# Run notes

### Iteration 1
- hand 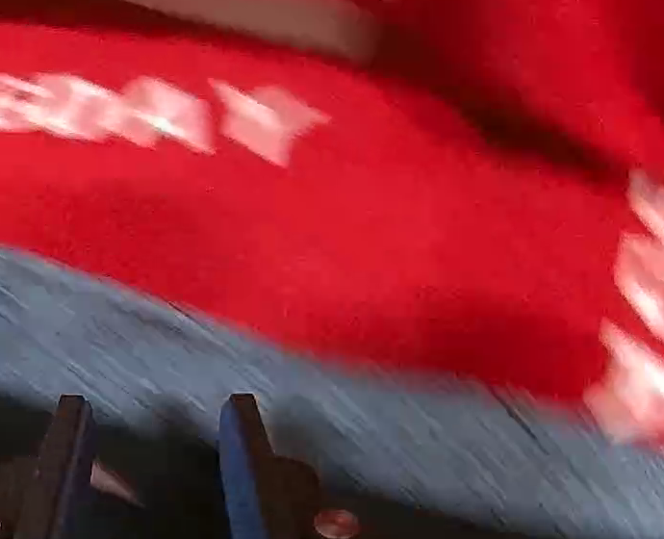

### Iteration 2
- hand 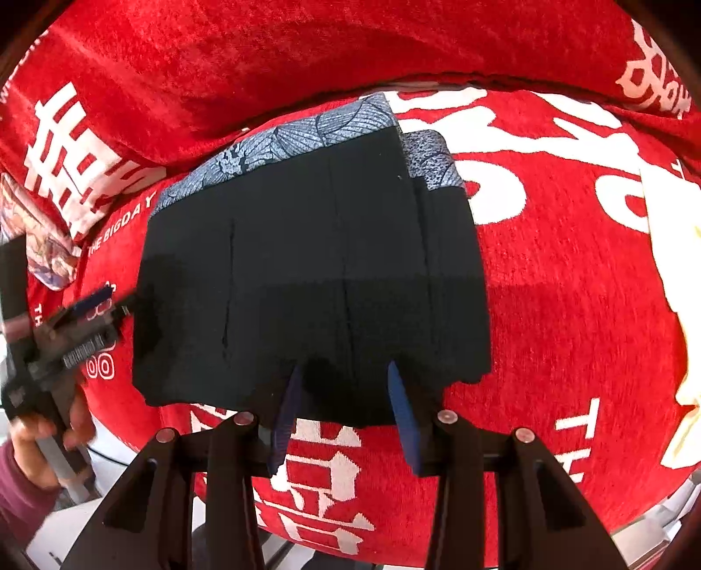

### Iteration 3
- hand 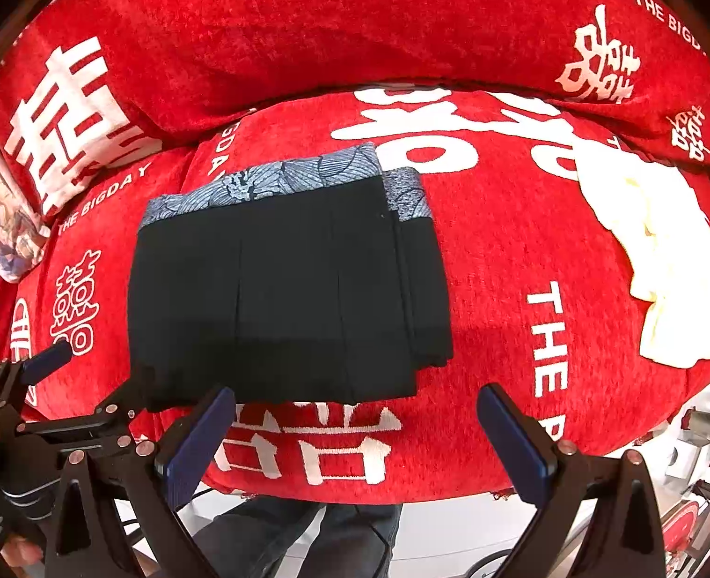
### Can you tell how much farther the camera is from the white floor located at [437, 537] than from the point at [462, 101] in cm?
27.0 cm.

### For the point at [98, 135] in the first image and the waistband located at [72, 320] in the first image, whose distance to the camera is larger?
The point at [98, 135] in the first image.

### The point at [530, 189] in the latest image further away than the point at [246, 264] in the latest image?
Yes.

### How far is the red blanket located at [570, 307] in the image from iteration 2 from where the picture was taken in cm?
14.2 cm.

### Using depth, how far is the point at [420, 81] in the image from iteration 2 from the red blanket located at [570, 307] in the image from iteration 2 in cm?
25.7 cm.

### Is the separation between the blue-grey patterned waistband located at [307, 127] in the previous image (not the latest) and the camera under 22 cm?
Yes.

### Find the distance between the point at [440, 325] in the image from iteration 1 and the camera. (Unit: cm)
22.0 cm.

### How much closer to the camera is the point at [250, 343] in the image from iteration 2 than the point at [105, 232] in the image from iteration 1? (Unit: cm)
5.1 cm.

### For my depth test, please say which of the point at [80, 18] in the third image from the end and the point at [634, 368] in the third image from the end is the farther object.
The point at [80, 18] in the third image from the end.

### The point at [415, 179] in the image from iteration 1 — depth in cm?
23.3 cm.

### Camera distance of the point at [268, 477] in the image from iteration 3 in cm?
25.2 cm.

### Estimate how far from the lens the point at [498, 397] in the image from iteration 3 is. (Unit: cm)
9.3 cm.

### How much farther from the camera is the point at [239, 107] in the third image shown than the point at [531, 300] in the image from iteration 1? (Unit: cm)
12.8 cm.

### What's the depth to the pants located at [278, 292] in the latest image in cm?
19.3 cm.

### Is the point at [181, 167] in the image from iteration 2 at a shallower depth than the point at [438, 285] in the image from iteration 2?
No.

